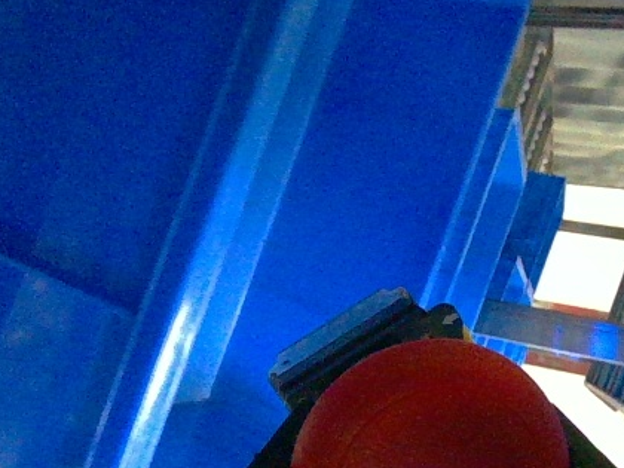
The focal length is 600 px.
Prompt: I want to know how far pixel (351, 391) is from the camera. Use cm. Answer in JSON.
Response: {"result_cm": 7.6}

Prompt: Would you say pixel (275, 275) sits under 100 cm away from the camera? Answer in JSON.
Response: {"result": true}

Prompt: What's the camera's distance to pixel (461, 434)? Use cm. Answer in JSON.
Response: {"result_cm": 7.2}

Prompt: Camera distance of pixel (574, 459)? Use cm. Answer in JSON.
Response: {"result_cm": 7.3}

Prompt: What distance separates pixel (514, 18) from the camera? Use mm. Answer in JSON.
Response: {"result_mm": 594}

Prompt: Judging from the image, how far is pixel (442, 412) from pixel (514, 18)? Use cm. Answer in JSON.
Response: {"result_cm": 60.2}

